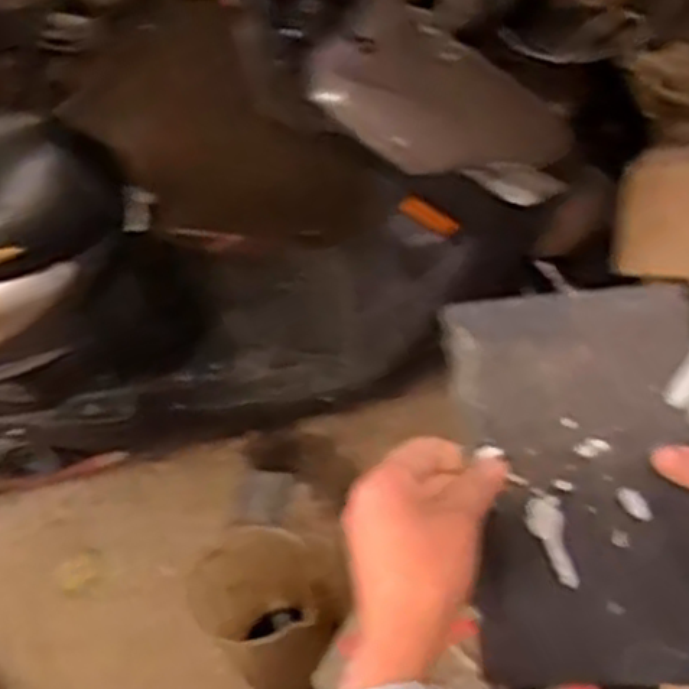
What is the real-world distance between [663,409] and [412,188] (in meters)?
0.93

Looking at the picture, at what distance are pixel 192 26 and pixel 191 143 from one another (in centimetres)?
32.6

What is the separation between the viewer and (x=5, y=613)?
5.970 ft

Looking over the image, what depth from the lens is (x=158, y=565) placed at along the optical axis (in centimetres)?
182.8

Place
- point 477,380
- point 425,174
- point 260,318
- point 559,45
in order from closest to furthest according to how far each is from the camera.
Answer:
point 477,380 → point 425,174 → point 260,318 → point 559,45

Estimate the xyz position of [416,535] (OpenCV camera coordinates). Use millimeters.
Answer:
(36, 95, 509)

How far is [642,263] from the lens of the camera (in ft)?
5.44

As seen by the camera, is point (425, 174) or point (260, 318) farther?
point (260, 318)

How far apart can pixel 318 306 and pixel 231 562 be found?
48.1 centimetres

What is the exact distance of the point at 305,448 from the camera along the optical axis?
1.95 m

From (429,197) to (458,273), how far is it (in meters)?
0.18

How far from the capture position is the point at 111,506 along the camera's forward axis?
77.31 inches

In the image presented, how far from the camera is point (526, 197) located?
1502 millimetres

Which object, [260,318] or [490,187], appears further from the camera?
[260,318]

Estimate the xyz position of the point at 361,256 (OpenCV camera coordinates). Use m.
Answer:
(0.031, -0.149, 1.808)

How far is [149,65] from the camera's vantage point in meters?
2.81

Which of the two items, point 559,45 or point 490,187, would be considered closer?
point 490,187

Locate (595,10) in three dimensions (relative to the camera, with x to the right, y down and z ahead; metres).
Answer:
(0.501, -0.656, 2.110)

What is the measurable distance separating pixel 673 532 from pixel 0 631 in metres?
1.54

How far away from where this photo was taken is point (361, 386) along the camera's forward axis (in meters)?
1.77

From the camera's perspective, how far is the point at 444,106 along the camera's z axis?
4.631 ft

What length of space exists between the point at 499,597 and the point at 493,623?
1.6 centimetres

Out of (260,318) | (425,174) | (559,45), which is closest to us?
(425,174)
